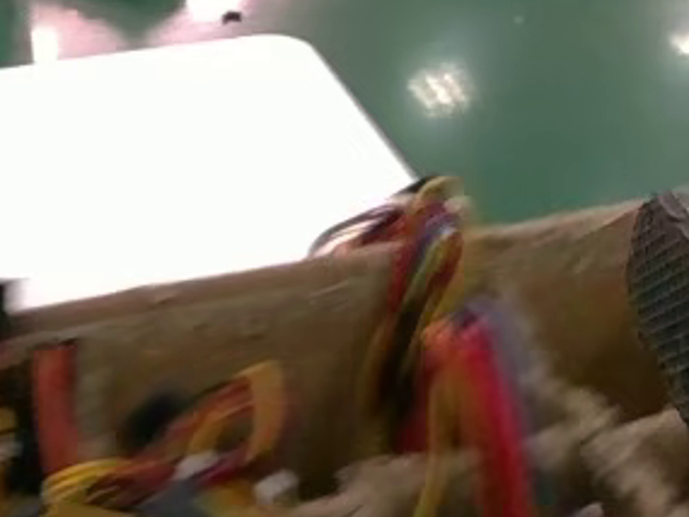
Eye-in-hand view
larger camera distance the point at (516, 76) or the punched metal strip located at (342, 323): No punched metal strip visible
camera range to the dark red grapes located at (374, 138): Not in this picture
